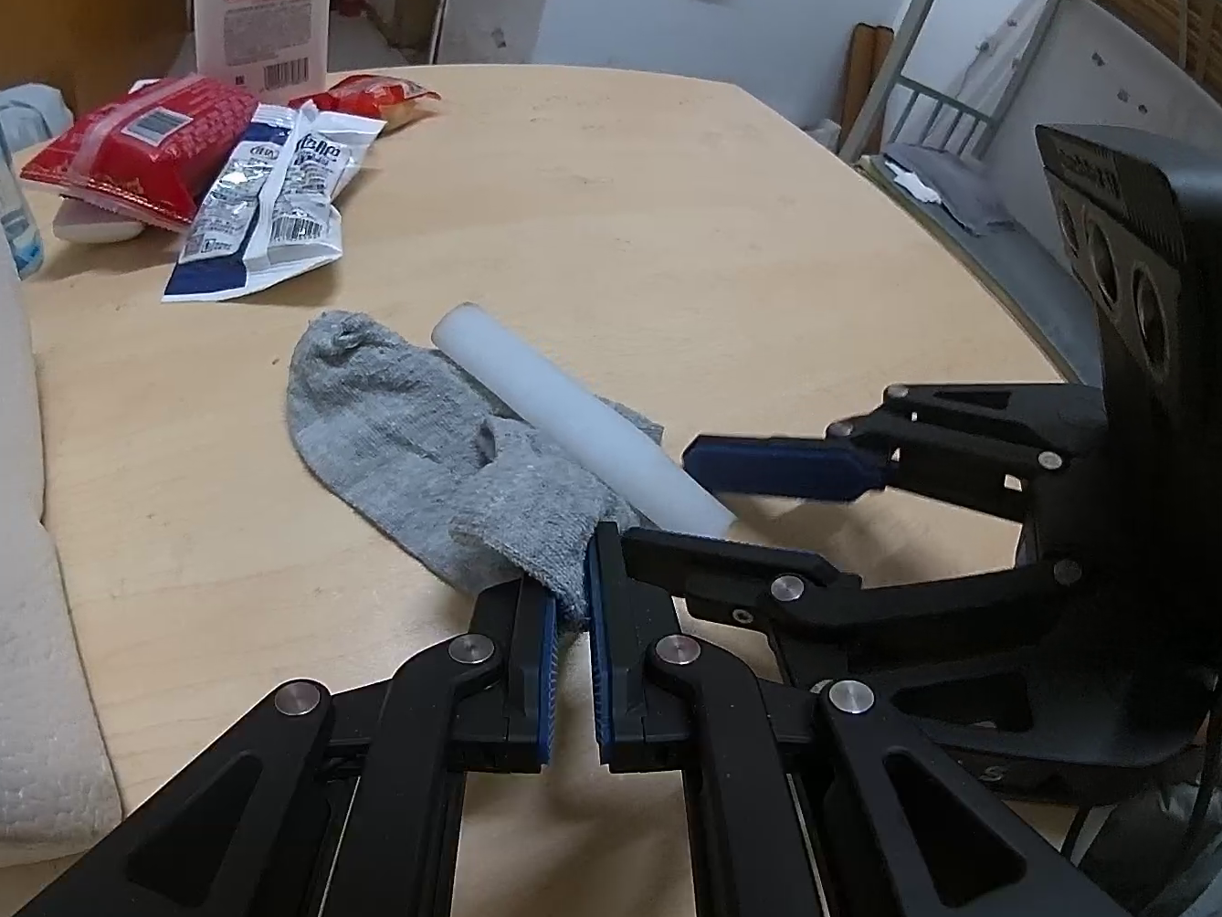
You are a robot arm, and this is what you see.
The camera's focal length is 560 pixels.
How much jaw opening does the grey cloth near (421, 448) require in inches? 1.9 inches
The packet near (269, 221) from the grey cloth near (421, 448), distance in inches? 4.6 inches
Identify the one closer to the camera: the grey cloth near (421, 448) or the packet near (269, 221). The grey cloth
